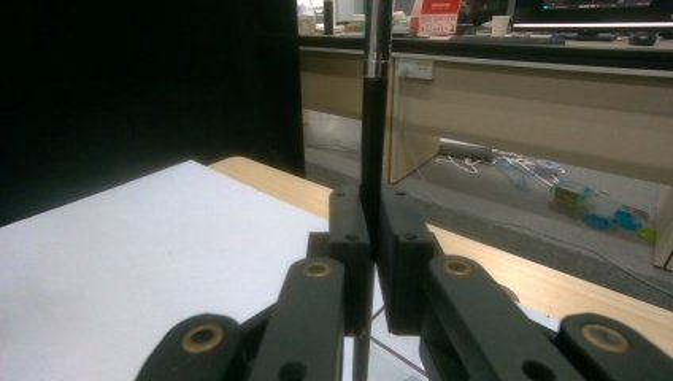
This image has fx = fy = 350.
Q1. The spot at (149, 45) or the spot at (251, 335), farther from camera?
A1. the spot at (149, 45)

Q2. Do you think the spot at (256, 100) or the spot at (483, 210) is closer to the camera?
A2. the spot at (256, 100)

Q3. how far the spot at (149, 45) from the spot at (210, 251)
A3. 30.3 in

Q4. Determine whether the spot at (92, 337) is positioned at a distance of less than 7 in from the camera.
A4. no

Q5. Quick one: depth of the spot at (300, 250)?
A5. 15.6 in

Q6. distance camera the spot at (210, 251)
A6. 15.9 in

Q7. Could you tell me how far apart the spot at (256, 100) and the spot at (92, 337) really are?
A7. 43.2 in

